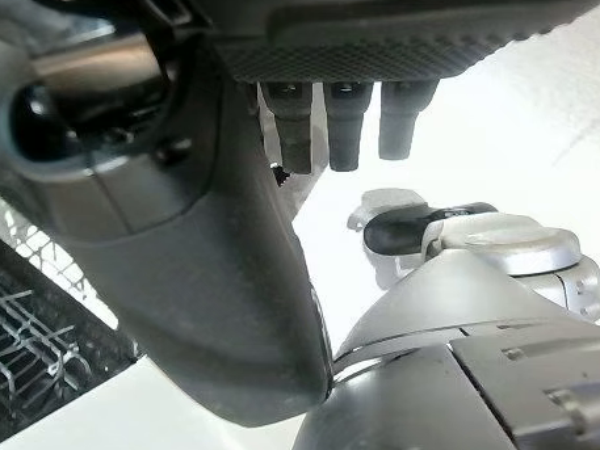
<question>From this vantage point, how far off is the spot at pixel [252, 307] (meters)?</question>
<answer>Approximately 0.07 meters.</answer>
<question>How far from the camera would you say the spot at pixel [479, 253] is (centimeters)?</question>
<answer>About 26 centimeters from the camera.</answer>
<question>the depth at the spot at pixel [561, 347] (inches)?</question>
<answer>It's about 4 inches away.</answer>
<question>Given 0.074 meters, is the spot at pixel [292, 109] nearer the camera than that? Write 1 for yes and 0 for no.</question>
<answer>0</answer>
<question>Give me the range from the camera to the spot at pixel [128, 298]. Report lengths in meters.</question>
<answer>Around 0.06 meters.</answer>
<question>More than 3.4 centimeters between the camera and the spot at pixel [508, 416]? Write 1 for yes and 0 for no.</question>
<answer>1</answer>
